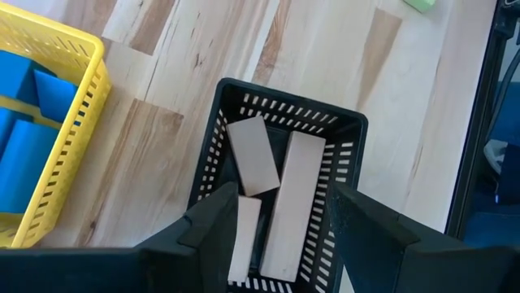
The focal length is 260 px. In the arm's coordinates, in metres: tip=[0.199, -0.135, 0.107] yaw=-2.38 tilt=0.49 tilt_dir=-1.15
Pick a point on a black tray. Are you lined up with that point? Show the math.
Black tray: pixel (345, 129)
Going straight down, the gripper lands at: (252, 186)
Gap right in the image: about 0.073 m
Gap up in the image: about 0.044 m
Image right, in the arm's axes = (cos(yaw), sin(yaw)) = (cos(-2.38), sin(-2.38)) = (-0.724, -0.690)
Image up, in the arm's axes = (-sin(yaw), cos(yaw)) = (0.690, -0.724)
Move = gap right * image right + gap up * image up = 0.073 * (-0.724, -0.690) + 0.044 * (0.690, -0.724) = (-0.022, -0.082) m
Goal = tip + move = (0.199, -0.135) + (-0.022, -0.082) = (0.177, -0.217) m
Distance to move = sqrt((-0.022)^2 + (-0.082)^2) = 0.085 m
Lined up (within 0.02 m)? 0.085 >= 0.02, so no
